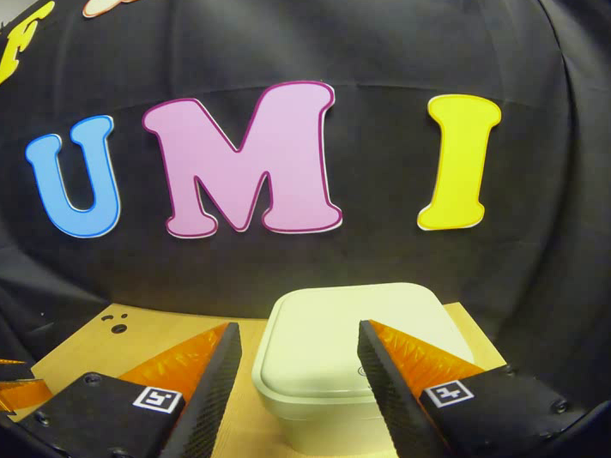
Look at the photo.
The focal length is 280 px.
What's the z-distance of the lone closed garbage bin seen at column 344, row 356 from the camera?
Options: 143 millimetres | 230 millimetres
230 millimetres

Camera distance of the spot at pixel column 123, row 215?
Options: 260 millimetres | 509 millimetres
509 millimetres

What is the distance between the spot at pixel column 443, row 129 and the lone closed garbage bin seen at column 344, row 356, measured point to point?
Options: 291 millimetres | 432 millimetres | 196 millimetres | 132 millimetres
432 millimetres

Tell me the distance from the viewpoint to the spot at pixel column 317, row 412.
Options: 271 millimetres | 188 millimetres
188 millimetres

What is the depth value of the spot at pixel column 76, row 83?
Options: 83 millimetres | 173 millimetres | 361 millimetres
361 millimetres

Judging by depth only, is the spot at pixel column 282, row 413 nearer to the viewer than the spot at pixel column 443, row 129?
Options: No | Yes
Yes

